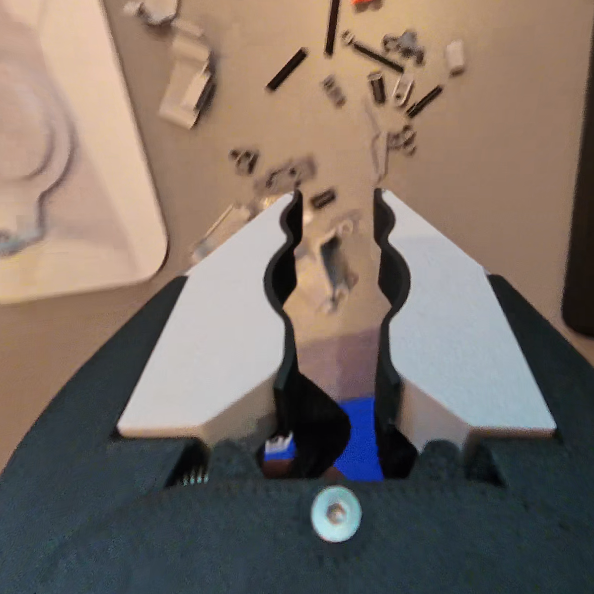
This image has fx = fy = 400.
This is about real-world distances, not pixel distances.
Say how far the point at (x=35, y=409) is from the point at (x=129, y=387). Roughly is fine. 34 cm
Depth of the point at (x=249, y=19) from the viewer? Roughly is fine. 21 cm
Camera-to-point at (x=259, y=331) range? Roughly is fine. 8 cm
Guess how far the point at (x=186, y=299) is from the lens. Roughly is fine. 9 cm
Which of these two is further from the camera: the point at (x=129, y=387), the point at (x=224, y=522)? the point at (x=129, y=387)
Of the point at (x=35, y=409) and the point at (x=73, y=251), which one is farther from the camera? the point at (x=35, y=409)
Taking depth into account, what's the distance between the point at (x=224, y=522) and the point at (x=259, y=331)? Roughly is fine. 3 cm
